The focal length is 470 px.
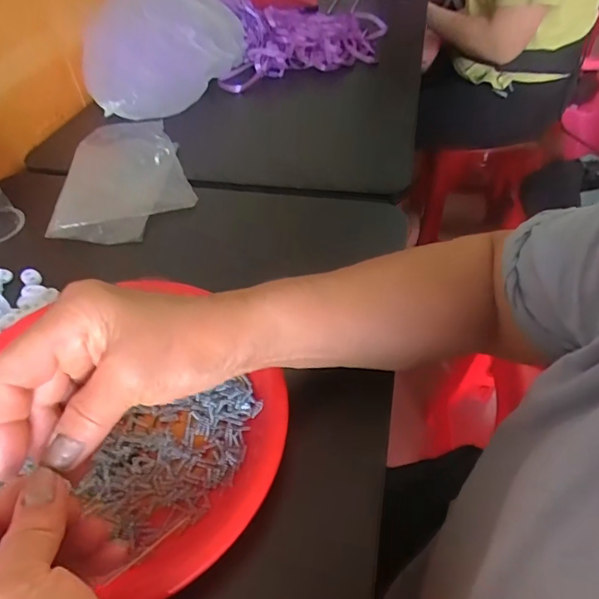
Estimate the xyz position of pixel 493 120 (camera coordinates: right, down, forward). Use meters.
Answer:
(0.454, -0.420, 1.095)

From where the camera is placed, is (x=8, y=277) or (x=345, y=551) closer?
(x=345, y=551)

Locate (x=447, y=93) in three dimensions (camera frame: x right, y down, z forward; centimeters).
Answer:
(31.3, -43.8, 98.9)

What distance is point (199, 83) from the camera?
678 millimetres

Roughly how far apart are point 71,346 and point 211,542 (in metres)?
0.134

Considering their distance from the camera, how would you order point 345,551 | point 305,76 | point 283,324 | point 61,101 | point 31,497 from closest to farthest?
point 31,497
point 283,324
point 345,551
point 61,101
point 305,76

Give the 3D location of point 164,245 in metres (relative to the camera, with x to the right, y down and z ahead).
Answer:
(-0.142, -0.057, 0.486)

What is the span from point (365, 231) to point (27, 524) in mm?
427

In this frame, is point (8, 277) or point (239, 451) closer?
point (239, 451)

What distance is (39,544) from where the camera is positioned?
0.190m

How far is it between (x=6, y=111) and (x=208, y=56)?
0.911 ft

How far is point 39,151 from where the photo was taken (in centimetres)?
61.9

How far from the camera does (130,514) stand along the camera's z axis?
0.916 ft

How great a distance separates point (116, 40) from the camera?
2.011 ft

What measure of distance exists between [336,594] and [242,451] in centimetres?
14.5

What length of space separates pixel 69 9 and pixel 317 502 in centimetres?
68.2

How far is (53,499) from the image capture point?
211mm

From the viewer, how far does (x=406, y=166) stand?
115.2cm

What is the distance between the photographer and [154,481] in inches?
11.53

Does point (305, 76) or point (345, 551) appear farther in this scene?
point (305, 76)

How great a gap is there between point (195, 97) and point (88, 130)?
18.0cm

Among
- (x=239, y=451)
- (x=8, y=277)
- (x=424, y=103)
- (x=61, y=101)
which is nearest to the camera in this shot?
(x=239, y=451)

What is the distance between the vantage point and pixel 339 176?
1.119 metres
